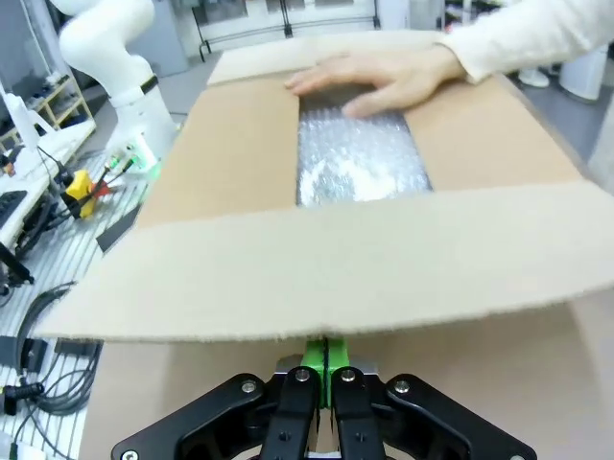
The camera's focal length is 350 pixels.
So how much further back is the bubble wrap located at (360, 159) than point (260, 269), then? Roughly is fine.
11 cm.
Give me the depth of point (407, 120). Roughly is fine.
29 cm.
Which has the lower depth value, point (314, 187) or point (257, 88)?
Point (314, 187).
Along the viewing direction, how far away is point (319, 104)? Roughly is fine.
34 cm.
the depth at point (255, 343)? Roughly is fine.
28 cm.
